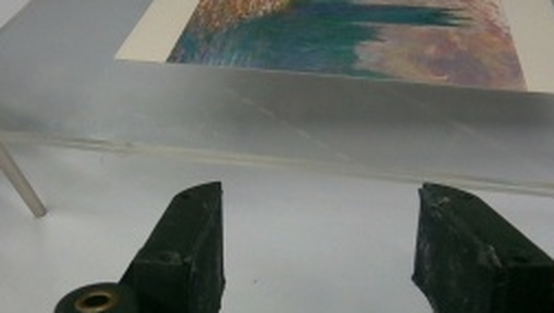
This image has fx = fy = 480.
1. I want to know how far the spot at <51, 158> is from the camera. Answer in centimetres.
25.6
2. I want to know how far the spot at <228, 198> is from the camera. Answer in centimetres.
20.8
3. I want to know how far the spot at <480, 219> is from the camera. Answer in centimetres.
8.1
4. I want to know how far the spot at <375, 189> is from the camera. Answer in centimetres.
19.4
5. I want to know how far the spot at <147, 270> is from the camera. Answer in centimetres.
7.1
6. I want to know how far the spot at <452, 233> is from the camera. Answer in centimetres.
8.2
